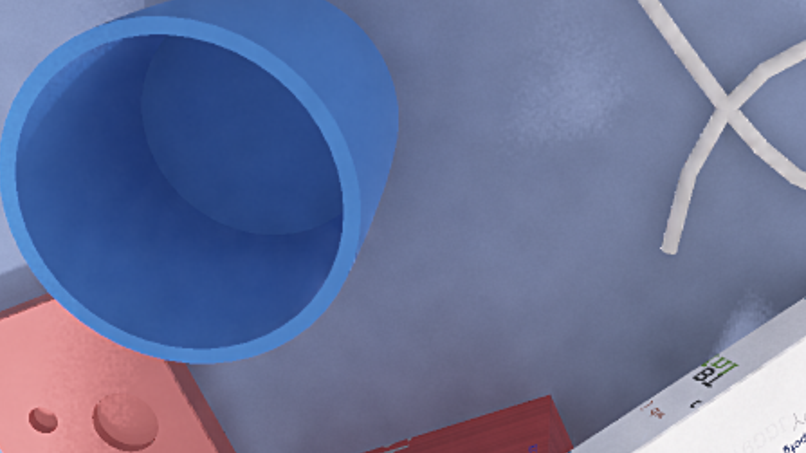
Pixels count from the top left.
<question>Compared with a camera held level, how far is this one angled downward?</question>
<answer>65 degrees</answer>
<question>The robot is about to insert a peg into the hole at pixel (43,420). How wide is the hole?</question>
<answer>0.9 centimetres</answer>
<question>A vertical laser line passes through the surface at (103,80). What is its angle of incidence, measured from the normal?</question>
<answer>87 degrees</answer>
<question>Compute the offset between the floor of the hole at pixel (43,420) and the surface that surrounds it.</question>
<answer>0.3 centimetres</answer>
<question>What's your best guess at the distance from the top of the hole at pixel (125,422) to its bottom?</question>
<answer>0.3 centimetres</answer>
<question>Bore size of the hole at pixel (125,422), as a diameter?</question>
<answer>2.1 centimetres</answer>
